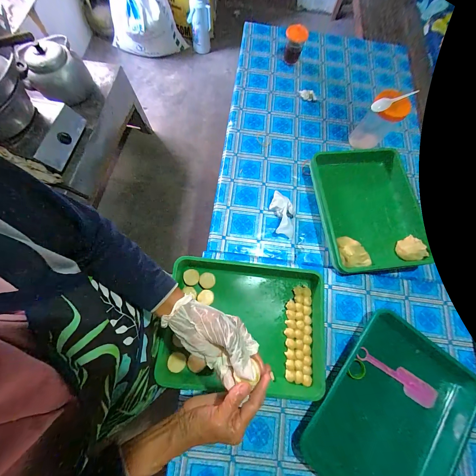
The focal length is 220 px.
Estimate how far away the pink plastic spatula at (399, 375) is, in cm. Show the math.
Opposite edges: (360, 348), (436, 399)
True size across the line of sight ≈ 21.2 cm
Size in the image = √((436 − 360)² + (399 − 348)²) = 92 px
Distance from the camera = focal length × true size ÷ size in the image = 220 × 21.2 ÷ 92 = 50.7 cm
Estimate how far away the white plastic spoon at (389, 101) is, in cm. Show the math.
Opposite edges: (372, 111), (418, 90)
True size across the line of sight ≈ 14.1 cm
Size in the image = √((418 − 372)² + (111 − 90)²) = 51 px
Distance from the camera = focal length × true size ÷ size in the image = 220 × 14.1 ÷ 51 = 60.8 cm
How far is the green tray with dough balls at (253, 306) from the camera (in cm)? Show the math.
Opposite edges: (158, 331), (324, 330)
True size across the line of sight ≈ 38.6 cm
Size in the image = √((324 − 158)² + (331 − 330)²) = 166 px
Distance from the camera = focal length × true size ÷ size in the image = 220 × 38.6 ÷ 166 = 51.2 cm
